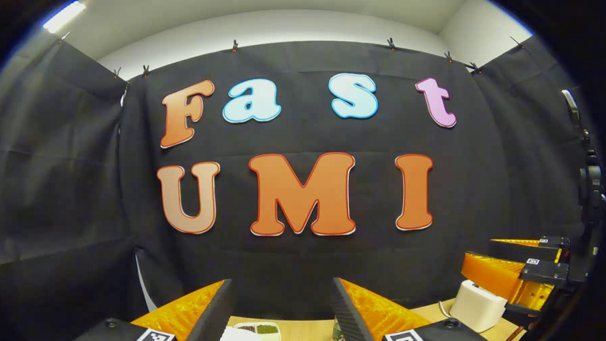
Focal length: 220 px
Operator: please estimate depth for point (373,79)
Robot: 73.8 centimeters.
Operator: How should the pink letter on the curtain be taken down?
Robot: Hold it gently by its edges and ease it away slowly so that neither the letter nor the curtain is damaged.
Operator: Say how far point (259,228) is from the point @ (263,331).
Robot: 40.7 centimeters.
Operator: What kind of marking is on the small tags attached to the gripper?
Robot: The tags have black-and-white square patterns, like fiducial markers.
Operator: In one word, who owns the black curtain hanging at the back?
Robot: Unknown
